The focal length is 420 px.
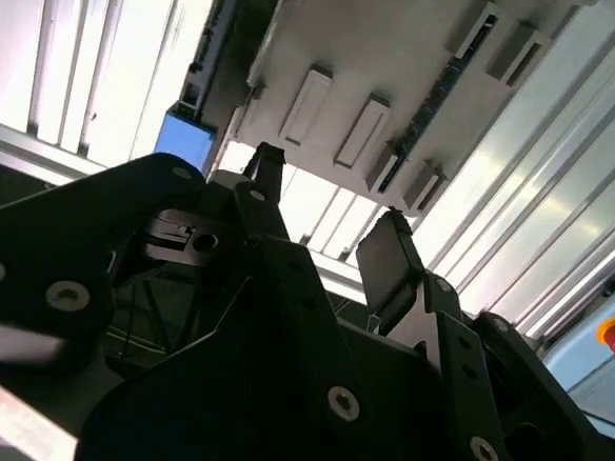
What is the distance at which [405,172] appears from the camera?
332 mm

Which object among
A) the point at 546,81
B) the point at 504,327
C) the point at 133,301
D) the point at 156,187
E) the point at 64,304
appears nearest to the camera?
the point at 64,304

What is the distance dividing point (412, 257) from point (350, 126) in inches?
7.98

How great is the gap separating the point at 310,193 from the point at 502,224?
172 millimetres

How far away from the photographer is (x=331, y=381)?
0.214 ft

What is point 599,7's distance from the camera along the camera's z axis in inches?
10.90

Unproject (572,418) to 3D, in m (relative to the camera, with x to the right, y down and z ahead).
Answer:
(0.058, 0.041, 0.091)

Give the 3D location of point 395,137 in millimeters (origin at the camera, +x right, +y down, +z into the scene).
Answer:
(67, -71, 317)

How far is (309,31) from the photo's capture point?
27.7cm

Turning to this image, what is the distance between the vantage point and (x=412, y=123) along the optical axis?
1.011ft

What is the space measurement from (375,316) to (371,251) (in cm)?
2.7

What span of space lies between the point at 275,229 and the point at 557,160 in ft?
1.042

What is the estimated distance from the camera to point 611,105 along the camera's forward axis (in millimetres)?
311

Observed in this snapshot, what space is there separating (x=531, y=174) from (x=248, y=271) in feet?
1.059

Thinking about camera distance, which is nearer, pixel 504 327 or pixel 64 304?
pixel 64 304

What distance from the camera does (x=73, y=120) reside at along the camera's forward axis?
32.0cm

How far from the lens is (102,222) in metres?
0.077

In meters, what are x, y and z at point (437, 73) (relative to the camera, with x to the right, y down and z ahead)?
(0.091, -0.111, 0.292)

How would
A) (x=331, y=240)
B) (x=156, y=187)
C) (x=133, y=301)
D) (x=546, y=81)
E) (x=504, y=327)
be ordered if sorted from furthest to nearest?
(x=133, y=301), (x=331, y=240), (x=546, y=81), (x=504, y=327), (x=156, y=187)

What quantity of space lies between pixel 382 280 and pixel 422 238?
0.257m

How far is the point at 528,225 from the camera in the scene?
1.206 ft

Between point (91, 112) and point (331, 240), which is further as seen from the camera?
point (331, 240)

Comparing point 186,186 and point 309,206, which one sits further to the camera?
point 309,206
